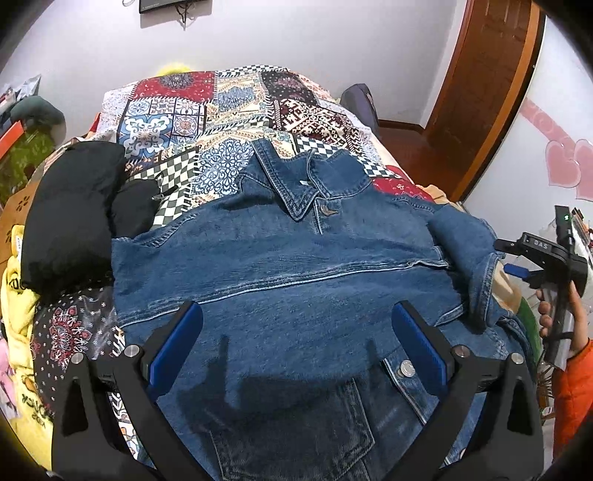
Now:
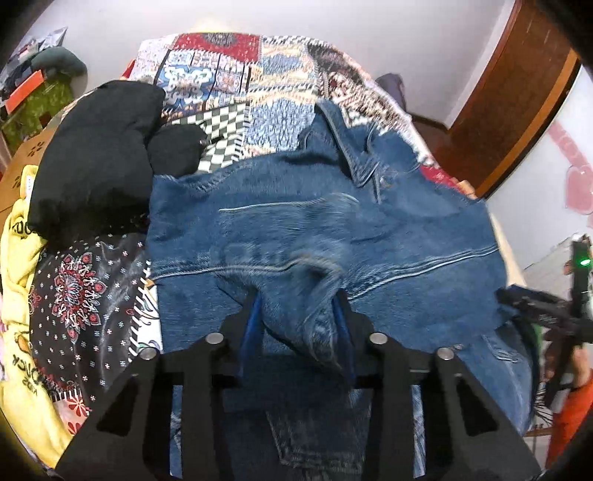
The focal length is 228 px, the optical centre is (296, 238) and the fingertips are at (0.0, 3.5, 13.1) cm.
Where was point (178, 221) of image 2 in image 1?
[136, 276]
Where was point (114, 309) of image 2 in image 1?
[99, 353]
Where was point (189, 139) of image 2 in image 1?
[143, 196]
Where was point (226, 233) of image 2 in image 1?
[172, 284]
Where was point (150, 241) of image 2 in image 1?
[116, 295]
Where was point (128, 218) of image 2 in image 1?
[103, 273]
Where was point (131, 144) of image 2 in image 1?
[96, 207]
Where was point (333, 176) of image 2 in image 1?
[270, 215]
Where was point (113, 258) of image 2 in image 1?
[95, 309]
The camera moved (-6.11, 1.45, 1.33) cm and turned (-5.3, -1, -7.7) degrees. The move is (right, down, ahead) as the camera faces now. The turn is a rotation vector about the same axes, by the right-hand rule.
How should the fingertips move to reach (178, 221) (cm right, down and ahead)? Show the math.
In image 1: (136, 276)
Lens distortion: too large to triangulate
Depth ≈ 18.5 cm
Right of the camera ≈ -10.6 cm
Down from the camera ≈ -1.5 cm
Offset = (right, down, depth) − fingertips = (-10.6, -1.5, 18.5) − (0.0, 3.5, 13.1) = (-10.6, -5.0, 5.4) cm
Between the fingers? no
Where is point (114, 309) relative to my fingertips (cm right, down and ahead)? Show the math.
In image 1: (99, 353)
Lens distortion: too large to triangulate
Depth ≈ 17.6 cm
Right of the camera ≈ -19.5 cm
Down from the camera ≈ 7.7 cm
Offset = (right, down, depth) − fingertips = (-19.5, 7.7, 17.6) − (0.0, 3.5, 13.1) = (-19.5, 4.2, 4.5) cm
Between the fingers? no
